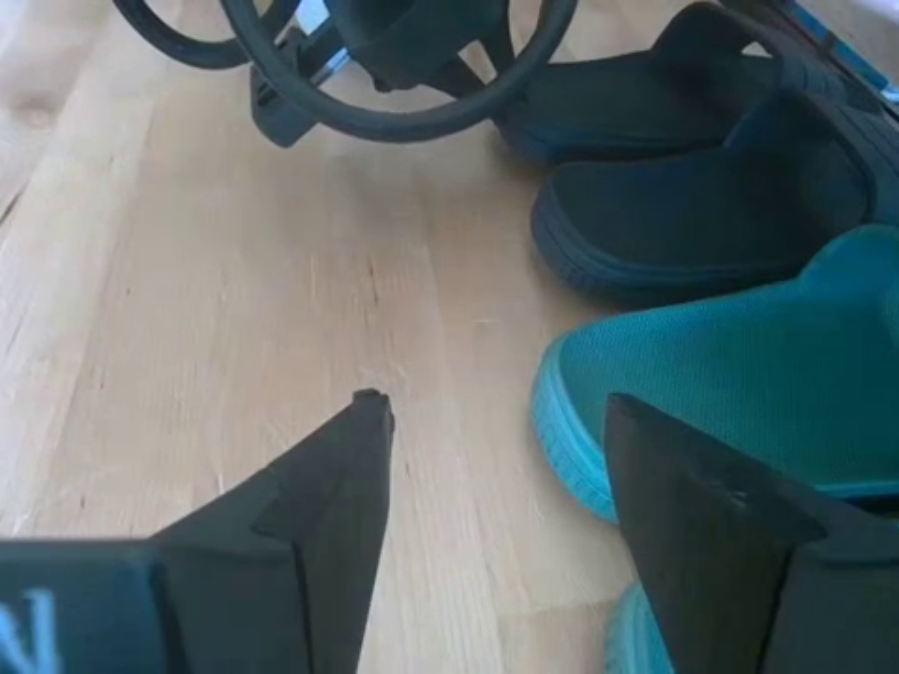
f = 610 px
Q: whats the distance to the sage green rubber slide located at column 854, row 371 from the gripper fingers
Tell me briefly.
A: Approximately 19.0cm.
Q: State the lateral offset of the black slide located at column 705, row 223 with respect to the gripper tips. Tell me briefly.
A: Around 10.6cm right.
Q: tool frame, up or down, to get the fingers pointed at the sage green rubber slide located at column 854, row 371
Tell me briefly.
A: The gripper should go down.
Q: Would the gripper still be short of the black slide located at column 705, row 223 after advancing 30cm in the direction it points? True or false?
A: False.
